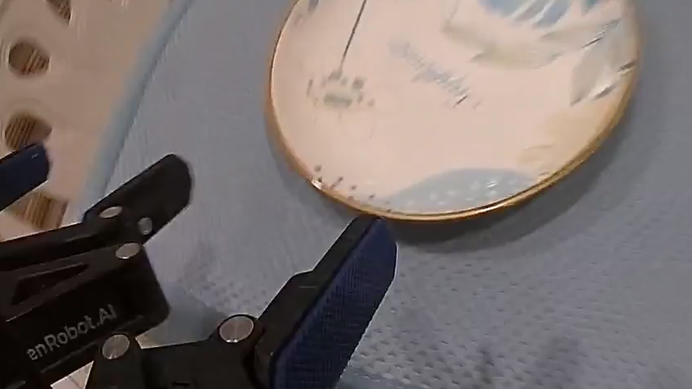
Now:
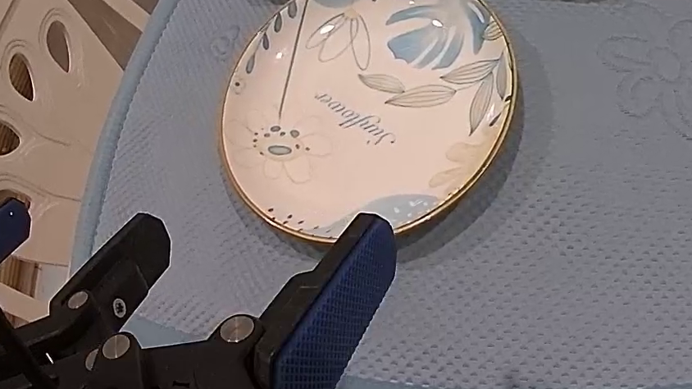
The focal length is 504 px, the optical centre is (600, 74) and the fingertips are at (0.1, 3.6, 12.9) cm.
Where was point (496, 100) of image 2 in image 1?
[608, 68]
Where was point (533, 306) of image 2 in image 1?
[621, 319]
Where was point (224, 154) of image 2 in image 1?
[271, 98]
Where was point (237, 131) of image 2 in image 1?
[289, 74]
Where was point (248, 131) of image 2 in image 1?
[303, 75]
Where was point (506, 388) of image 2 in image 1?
out of view
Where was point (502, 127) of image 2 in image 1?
[617, 101]
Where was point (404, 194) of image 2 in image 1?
[485, 168]
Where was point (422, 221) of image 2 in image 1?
[504, 205]
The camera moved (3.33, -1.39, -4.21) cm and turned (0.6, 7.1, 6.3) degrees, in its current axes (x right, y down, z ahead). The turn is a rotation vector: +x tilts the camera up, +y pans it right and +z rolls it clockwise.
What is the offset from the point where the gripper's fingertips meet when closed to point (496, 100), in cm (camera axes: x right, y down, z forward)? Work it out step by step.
Same point in image 1: (608, 68)
Lens distortion: small
Without the rotation = (608, 68) rotated by (-0.6, -7.1, -6.3) degrees = (545, 76)
Parallax in x = 545 - 496 = 49 px
Pixels from centre = 545 - 600 = -55 px
Depth = (focal length * move right - pixels from centre * move ahead) / parallax = (504 * 3.33 - (-55) * (-4.21)) / 49 = (1678.32 - 231.55) / 49 = 1446.77 / 49 = 29.5 cm
Right of the camera = (x - centre x) * depth / focal length = (496 - 600) * 29.5 / 504 = -6.1 cm
Down from the camera = (y - centre y) * depth / focal length = (100 - 74) * 29.5 / 504 = 1.5 cm
Offset = (right, down, depth) - fingertips = (-6.1, 1.5, 29.5) - (0.1, 3.6, 12.9) = (-6.2, -2.1, 16.6) cm
Would closing now pinch that exact spot? no
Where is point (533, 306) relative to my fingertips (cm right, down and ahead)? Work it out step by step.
Same point in image 1: (621, 319)
Lens distortion: too large to triangulate
Estimated depth ~ 24.4 cm
Right of the camera ~ -3.5 cm
Down from the camera ~ 12.2 cm
Offset = (right, down, depth) - fingertips = (-3.5, 12.2, 24.4) - (0.1, 3.6, 12.9) = (-3.6, 8.6, 11.5) cm
Would closing now pinch that exact spot? no
